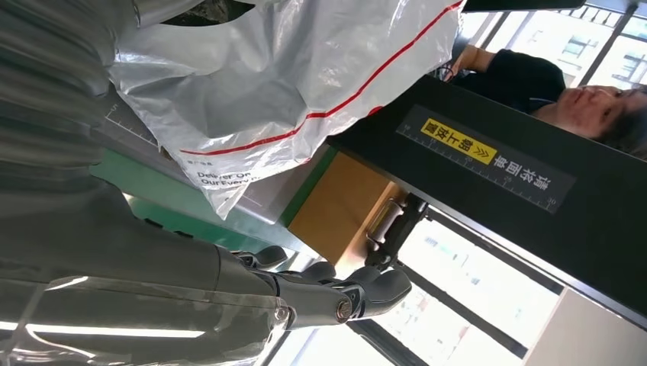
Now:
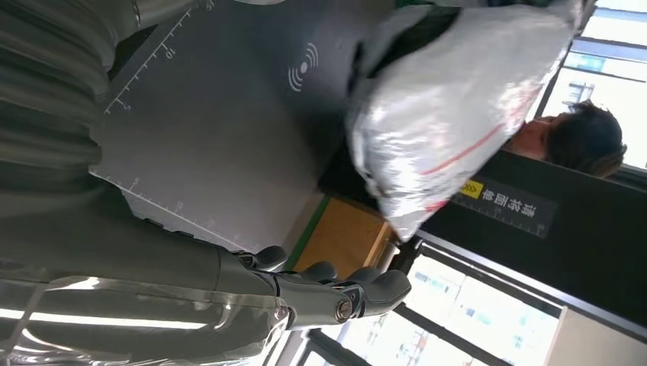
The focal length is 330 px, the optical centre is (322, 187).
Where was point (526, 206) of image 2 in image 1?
[540, 178]
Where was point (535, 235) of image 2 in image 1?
[545, 210]
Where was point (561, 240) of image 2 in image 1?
[571, 218]
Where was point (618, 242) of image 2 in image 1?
[635, 226]
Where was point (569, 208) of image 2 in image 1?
[587, 184]
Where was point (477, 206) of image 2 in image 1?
[486, 172]
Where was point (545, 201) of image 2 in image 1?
[561, 175]
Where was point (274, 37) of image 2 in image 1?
out of view
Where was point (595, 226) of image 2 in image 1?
[613, 206]
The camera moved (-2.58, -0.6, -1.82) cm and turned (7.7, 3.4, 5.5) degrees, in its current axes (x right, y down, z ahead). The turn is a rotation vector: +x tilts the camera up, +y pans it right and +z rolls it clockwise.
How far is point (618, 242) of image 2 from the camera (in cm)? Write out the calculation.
Same point in image 1: (635, 226)
Lens distortion: small
Without the rotation = (635, 226) rotated by (-7.7, -3.4, -5.5) degrees = (609, 240)
Parallax in x = 609 - 618 = -9 px, too small to triangulate
Estimated depth ≈ 36.0 cm
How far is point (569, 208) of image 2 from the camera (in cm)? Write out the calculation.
Same point in image 1: (587, 184)
Lens distortion: small
Without the rotation = (587, 184) rotated by (-7.7, -3.4, -5.5) degrees = (558, 204)
Parallax in x = 558 - 569 = -11 px
Pixels from centre = 558 - 322 = 236 px
Depth = (focal length * move right - pixels from centre * move ahead) / parallax = (330 * (-2.58) - 236 * (-1.82)) / (-11) = (-851.4 - (-429.52)) / (-11) = -421.88 / (-11) = 38.4 cm
